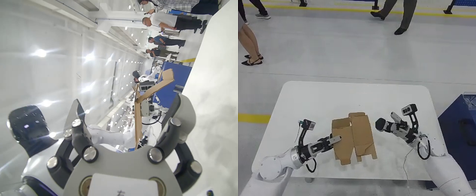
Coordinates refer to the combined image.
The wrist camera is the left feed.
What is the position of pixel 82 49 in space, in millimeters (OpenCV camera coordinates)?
(-1868, -2082, 4127)

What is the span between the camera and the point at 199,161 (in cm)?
27.2

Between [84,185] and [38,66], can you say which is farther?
[38,66]

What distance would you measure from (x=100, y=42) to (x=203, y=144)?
5.764m

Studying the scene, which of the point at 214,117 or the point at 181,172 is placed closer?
the point at 181,172

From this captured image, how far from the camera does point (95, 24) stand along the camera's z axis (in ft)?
13.136

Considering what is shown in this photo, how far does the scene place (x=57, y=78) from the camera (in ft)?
11.246

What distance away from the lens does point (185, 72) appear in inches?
44.55

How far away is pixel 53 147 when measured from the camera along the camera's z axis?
37.8 cm

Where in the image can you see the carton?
(138, 118)

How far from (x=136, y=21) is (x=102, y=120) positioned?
19.466 ft

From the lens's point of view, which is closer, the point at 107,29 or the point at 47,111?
the point at 47,111

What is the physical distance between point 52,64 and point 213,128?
432.0 centimetres

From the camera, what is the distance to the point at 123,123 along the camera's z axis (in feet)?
22.625

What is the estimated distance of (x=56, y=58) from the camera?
3.267 metres

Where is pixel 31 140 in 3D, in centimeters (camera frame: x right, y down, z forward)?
(-44.0, 23.1, 38.1)

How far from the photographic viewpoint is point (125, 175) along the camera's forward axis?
0.154ft

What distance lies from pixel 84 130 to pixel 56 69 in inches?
167.97
